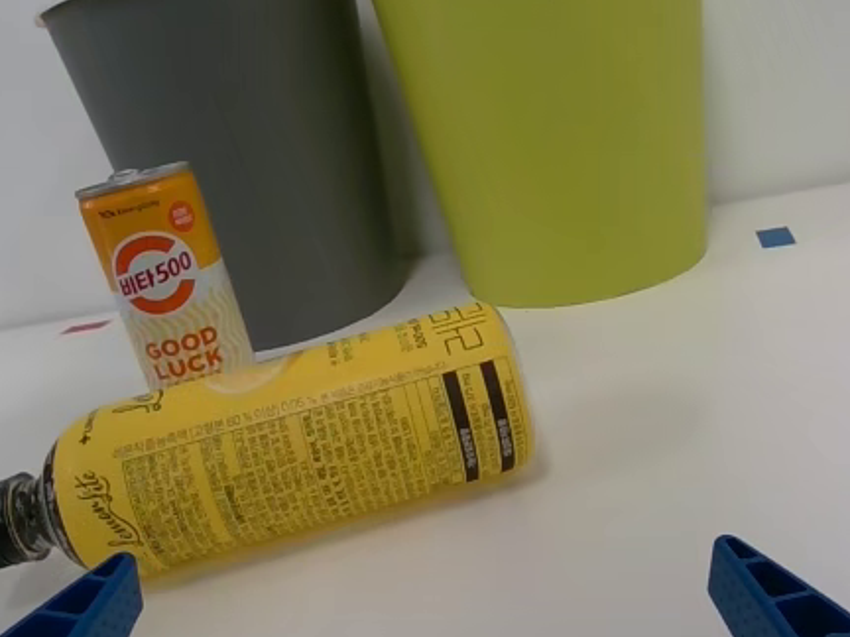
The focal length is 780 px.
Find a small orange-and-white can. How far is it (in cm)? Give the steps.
Position in the image: (162, 284)
Edge pixels: (112, 294), (222, 256)
Size in pixels = sqrt((222 - 112)^2 + (294 - 256)^2) = 116 px
Actual size ≈ 5.1 cm
Depth = focal length * actual size / size in pixels = 780 * 5.1 / 116 = 34.3 cm
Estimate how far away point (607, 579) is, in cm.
22.8
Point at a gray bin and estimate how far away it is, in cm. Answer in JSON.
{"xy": [254, 116], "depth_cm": 44.7}
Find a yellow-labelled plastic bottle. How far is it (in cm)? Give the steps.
Position in the image: (282, 445)
Edge pixels: (214, 376), (263, 550)
Size in pixels = sqrt((263 - 214)^2 + (550 - 376)^2) = 181 px
Actual size ≈ 6.5 cm
Depth = focal length * actual size / size in pixels = 780 * 6.5 / 181 = 28.0 cm
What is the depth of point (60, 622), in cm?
12.3
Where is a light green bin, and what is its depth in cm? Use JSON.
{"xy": [557, 57], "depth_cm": 38.9}
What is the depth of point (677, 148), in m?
0.428
